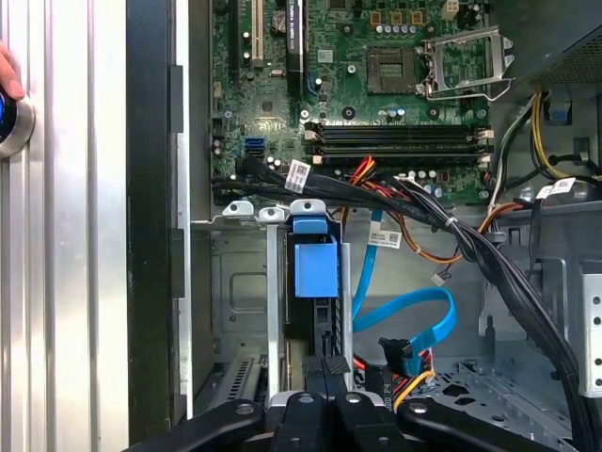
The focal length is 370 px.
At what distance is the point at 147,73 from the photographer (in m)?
0.167

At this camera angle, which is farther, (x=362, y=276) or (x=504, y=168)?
(x=504, y=168)

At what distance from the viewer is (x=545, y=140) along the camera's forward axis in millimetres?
341

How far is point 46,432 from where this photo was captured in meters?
0.338

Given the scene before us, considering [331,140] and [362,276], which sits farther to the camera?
[331,140]

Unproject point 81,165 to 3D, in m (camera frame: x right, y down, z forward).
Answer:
(-0.201, -0.060, 0.343)

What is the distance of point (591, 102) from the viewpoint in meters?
0.342

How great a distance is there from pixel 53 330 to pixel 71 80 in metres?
0.232

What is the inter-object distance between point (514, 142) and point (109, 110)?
1.226 ft

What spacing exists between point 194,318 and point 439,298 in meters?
0.164

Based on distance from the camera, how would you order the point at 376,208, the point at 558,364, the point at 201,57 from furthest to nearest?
the point at 201,57
the point at 376,208
the point at 558,364

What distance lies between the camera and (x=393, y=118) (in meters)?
0.328

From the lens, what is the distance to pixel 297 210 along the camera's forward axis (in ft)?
0.601

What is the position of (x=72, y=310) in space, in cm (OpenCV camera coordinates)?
(-20.8, 7.4, 34.1)

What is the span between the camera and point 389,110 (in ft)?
1.073

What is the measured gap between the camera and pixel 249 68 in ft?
1.074

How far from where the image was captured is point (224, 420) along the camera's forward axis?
0.101 metres

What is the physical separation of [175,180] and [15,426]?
33.0 centimetres

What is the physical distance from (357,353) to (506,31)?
307mm

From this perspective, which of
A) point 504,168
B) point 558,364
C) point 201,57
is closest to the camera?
point 558,364

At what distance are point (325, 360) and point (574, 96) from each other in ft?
1.113

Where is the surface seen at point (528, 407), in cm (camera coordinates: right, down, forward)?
(15.9, 12.2, 25.5)

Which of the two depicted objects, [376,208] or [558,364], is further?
[376,208]
